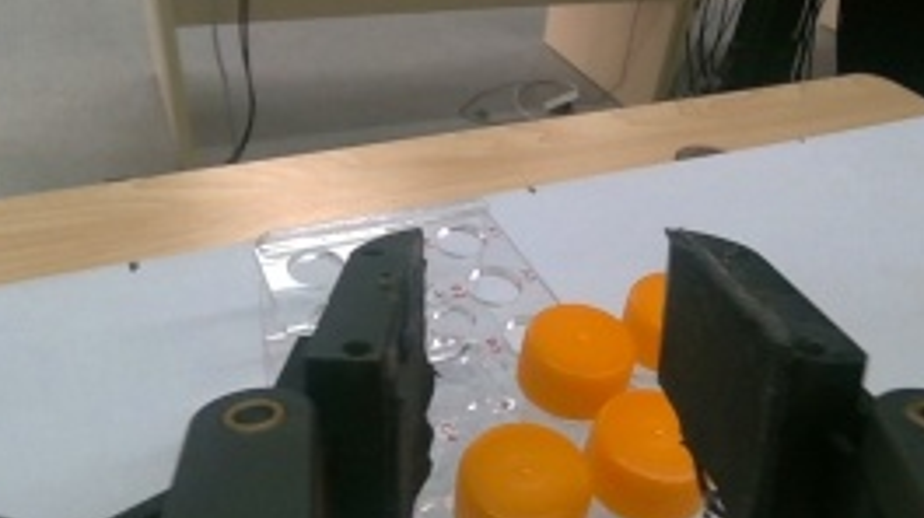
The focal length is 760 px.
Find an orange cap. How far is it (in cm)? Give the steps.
Position in the image: (523, 495)
Endpoints: (456, 498), (589, 498)
Size in pixels = 589 − 456 = 133 px
Actual size ≈ 2.0 cm
Distance from the camera = focal length × actual size ÷ size in pixels = 760 × 2.0 ÷ 133 = 11.4 cm
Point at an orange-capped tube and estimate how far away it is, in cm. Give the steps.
Position in the image: (575, 369)
Endpoints: (519, 362), (631, 362)
Size in pixels = 631 − 519 = 112 px
Actual size ≈ 2.0 cm
Distance from the camera = focal length × actual size ÷ size in pixels = 760 × 2.0 ÷ 112 = 13.6 cm
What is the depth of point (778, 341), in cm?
7.5
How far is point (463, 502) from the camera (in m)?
0.115
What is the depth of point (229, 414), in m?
0.072
